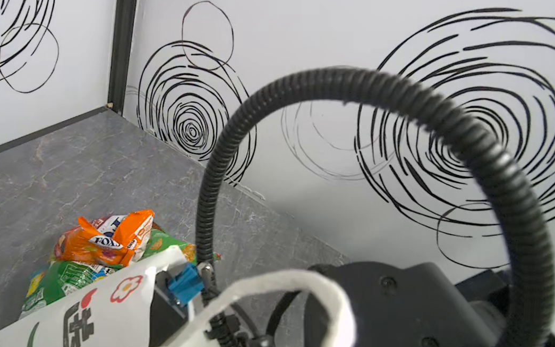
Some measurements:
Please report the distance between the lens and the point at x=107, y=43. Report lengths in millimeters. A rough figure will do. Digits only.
731

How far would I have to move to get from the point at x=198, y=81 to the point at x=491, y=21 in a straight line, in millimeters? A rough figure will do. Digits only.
476

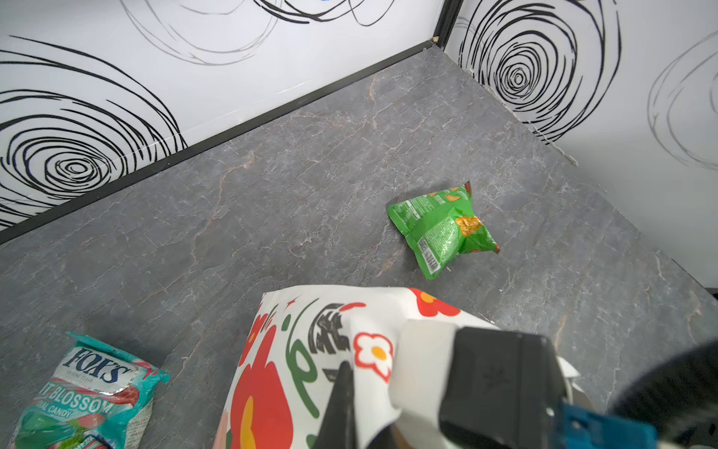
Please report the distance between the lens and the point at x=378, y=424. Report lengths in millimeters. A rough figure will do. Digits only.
64

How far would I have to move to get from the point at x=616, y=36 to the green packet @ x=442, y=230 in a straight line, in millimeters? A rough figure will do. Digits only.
424

